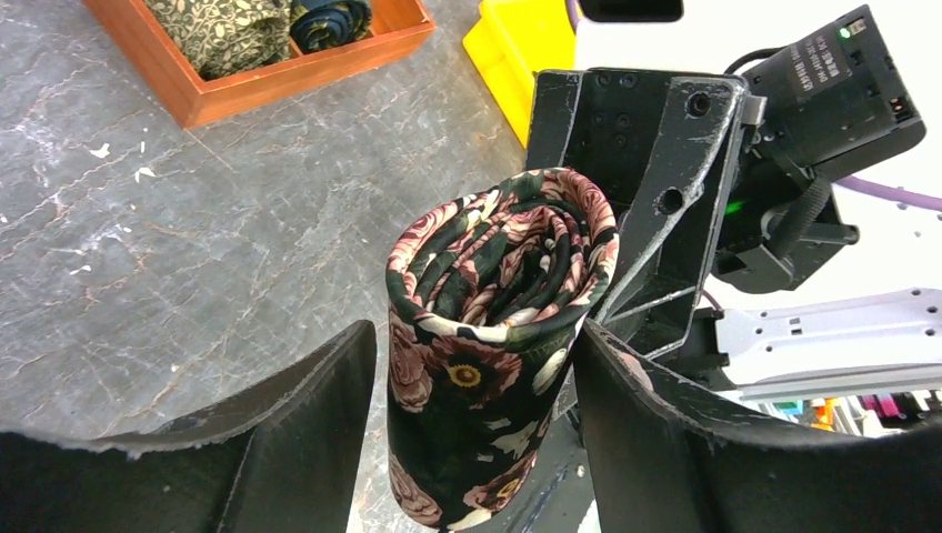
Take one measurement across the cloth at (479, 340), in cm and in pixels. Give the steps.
Real span: about 4.5 cm
Endpoints: (389, 303), (564, 375)
Apparent span = sqrt((564 - 389)^2 + (375 - 303)^2) = 189 px
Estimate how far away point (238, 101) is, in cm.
34.2
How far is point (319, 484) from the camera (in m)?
0.095
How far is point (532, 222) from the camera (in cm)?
14.8
